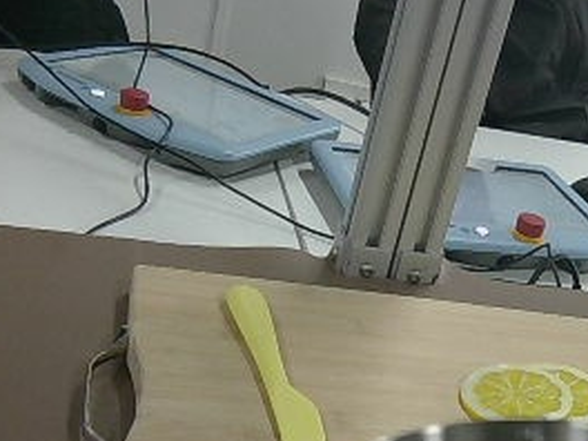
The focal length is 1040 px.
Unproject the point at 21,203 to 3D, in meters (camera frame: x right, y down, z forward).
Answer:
(-0.227, -0.013, 0.916)

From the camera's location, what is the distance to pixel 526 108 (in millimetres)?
1508

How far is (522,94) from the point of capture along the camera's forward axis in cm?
150.3

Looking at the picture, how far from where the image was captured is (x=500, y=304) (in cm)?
66.7

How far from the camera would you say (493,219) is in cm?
102.2

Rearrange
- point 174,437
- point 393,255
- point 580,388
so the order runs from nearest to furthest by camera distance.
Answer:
point 174,437
point 580,388
point 393,255

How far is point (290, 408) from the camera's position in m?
0.482

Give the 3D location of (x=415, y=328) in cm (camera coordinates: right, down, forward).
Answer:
(6.9, 6.2, 58.6)

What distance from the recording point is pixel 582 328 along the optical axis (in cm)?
63.0

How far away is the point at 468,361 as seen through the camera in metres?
0.562

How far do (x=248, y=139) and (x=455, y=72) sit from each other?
0.496 m

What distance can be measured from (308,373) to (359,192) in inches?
6.03

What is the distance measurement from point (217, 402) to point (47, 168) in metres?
0.562

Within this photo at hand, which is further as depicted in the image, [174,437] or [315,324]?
[315,324]

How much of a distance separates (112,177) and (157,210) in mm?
73

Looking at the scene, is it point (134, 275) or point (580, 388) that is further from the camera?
point (134, 275)

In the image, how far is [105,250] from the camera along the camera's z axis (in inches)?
25.07

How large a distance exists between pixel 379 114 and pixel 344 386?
0.179 meters

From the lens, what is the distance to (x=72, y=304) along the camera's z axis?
0.573 metres

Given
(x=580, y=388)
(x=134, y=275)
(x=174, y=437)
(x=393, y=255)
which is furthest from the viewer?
(x=393, y=255)

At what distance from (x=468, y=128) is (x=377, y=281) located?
0.112 m

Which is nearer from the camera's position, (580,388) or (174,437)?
(174,437)

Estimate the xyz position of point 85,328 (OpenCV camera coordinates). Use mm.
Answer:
(-106, 56, 553)
